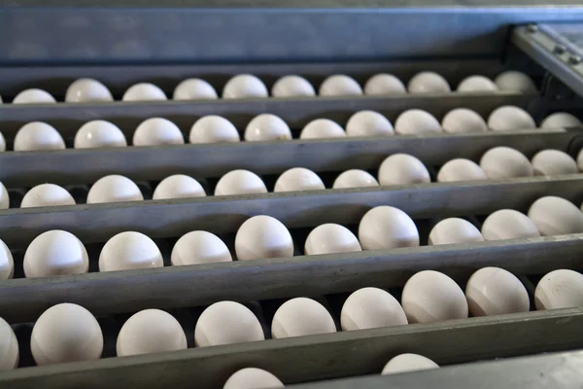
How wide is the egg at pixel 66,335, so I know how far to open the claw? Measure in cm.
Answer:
About 4.5 centimeters
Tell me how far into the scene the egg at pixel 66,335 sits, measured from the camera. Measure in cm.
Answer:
About 64.8 centimeters
